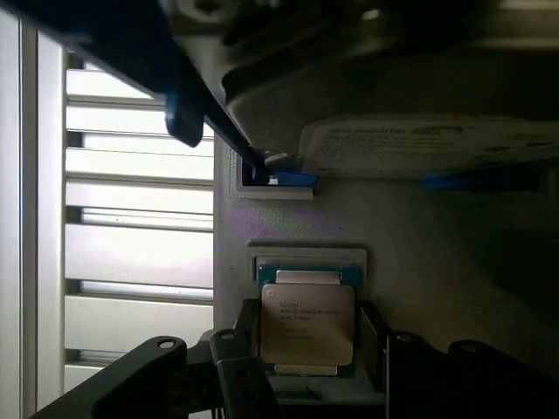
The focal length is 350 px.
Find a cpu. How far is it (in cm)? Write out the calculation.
Position in the image: (307, 325)
Edges: (309, 374), (310, 267)
Apparent size = √((310 − 309)² + (374 − 267)²) = 107 px
True size ≈ 4.4 cm
Depth = focal length × true size / apparent size = 350 × 4.4 / 107 = 14.4 cm
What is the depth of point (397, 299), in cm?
17.3
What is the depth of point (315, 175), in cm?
14.9
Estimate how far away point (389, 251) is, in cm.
17.2
